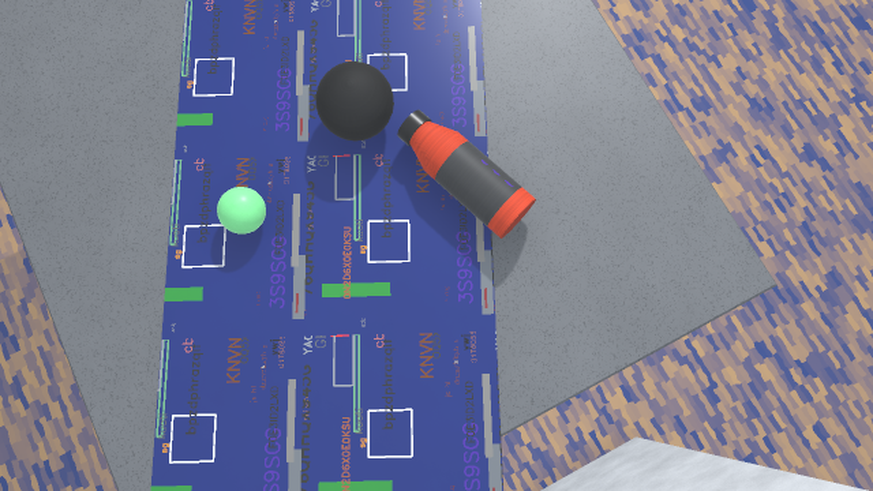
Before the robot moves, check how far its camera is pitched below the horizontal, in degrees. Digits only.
77

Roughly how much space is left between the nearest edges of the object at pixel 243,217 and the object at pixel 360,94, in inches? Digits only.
3

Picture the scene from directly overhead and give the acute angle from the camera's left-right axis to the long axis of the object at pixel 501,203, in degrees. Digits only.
43

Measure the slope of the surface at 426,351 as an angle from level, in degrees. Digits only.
0

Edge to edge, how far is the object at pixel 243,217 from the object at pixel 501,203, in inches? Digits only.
5

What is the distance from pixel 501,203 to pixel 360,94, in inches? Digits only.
6

